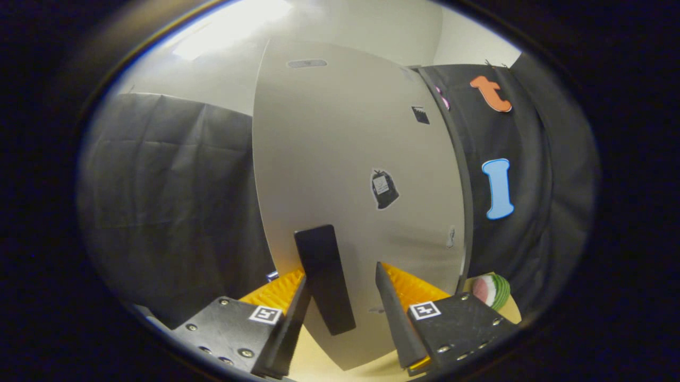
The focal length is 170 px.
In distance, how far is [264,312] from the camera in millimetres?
61

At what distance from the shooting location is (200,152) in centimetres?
58.7

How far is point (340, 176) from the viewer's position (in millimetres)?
157

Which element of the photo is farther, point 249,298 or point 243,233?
point 243,233

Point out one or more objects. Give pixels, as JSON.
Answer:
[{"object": "melon slice", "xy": [491, 291]}, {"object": "upright black bar handle", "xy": [324, 278]}, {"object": "shoe cabinet door", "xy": [345, 149]}, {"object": "small dark sticker", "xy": [384, 189]}]

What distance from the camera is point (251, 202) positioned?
2.747 ft

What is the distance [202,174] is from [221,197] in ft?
0.523

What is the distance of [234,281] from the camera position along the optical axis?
0.623 m

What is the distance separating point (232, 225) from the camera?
709mm

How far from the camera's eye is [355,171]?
164 mm

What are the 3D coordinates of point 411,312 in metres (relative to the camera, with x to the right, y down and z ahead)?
(0.033, 0.065, 0.063)

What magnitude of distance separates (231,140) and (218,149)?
11.2cm

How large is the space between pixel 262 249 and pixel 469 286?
1.110 m

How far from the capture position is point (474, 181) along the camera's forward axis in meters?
0.632

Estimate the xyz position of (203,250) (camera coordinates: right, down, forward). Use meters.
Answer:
(-0.614, 0.261, 0.538)

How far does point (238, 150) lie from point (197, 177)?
30.0cm

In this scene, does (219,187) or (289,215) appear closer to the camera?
(289,215)

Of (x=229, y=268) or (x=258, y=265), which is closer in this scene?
(x=229, y=268)
